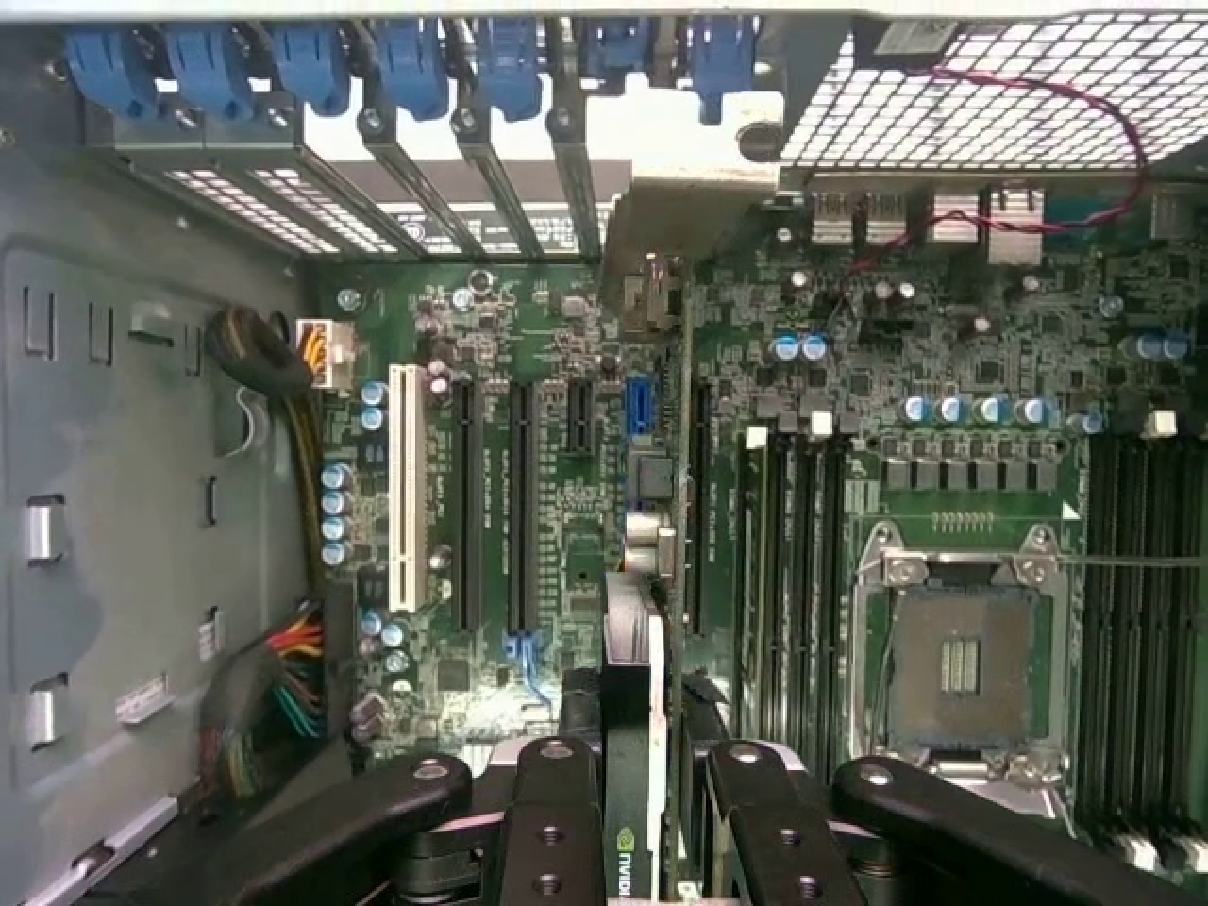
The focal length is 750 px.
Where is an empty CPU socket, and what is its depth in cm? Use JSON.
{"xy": [963, 661], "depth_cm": 26.4}
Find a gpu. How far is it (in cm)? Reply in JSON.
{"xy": [642, 689], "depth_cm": 12.8}
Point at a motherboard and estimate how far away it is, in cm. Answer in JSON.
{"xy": [569, 569], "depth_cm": 26.8}
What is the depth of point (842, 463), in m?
0.257
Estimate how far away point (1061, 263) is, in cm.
25.8
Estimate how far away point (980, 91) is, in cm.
16.9
